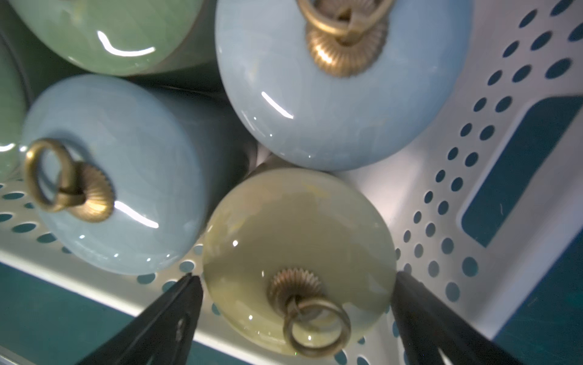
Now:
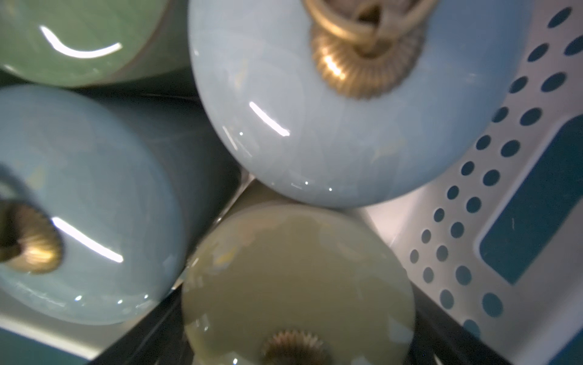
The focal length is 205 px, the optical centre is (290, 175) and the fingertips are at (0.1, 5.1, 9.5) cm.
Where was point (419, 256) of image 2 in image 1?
[411, 236]
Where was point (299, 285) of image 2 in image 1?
[301, 232]
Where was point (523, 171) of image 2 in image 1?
[496, 150]
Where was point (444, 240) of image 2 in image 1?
[432, 218]
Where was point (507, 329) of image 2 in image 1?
[480, 285]
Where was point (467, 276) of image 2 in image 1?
[450, 246]
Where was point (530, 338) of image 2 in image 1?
[499, 289]
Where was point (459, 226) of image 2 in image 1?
[444, 204]
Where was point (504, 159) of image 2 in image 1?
[482, 142]
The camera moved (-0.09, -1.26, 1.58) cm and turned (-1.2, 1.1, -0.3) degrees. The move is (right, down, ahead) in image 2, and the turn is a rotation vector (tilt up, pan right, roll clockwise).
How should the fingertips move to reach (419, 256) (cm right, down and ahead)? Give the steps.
Same point in image 1: (411, 236)
Lens distortion: small
Corrected for the turn = (411, 236) rotated by (1.2, -1.1, 0.3) degrees = (405, 231)
Disparity in y = 231 - 256 = -25 px
Pixels from centre = 231 - 175 = 56 px
Depth = (focal length · move down - pixels from centre · move ahead) / disparity = (205 · (-1.26) - 56 · 1.58) / (-25) = (-258.3 - 88.48) / (-25) = -346.78 / (-25) = 13.9 cm
Right of the camera ≈ 8.8 cm
Down from the camera ≈ 5.2 cm
From the fingertips = (right, down, depth) - fingertips = (8.8, 5.2, 13.9) - (0.1, 5.1, 9.5) = (8.7, 0.1, 4.4) cm
Is that point where the fingertips would close? no
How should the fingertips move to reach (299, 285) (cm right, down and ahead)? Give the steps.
Same point in image 1: (301, 232)
Lens distortion: small
Corrected for the turn = (301, 232) rotated by (1.2, -1.1, 0.3) degrees = (297, 227)
Disparity in y = 227 - 285 = -58 px
Pixels from centre = 227 - 175 = 52 px
Depth = (focal length · move down - pixels from centre · move ahead) / disparity = (205 · (-1.26) - 52 · 1.58) / (-58) = (-258.3 - 82.16) / (-58) = -340.46 / (-58) = 5.9 cm
Right of the camera ≈ 0.2 cm
Down from the camera ≈ 3.0 cm
From the fingertips = (right, down, depth) - fingertips = (0.2, 3.0, 5.9) - (0.1, 5.1, 9.5) = (0.1, -2.1, -3.6) cm
Is that point where the fingertips would close? no
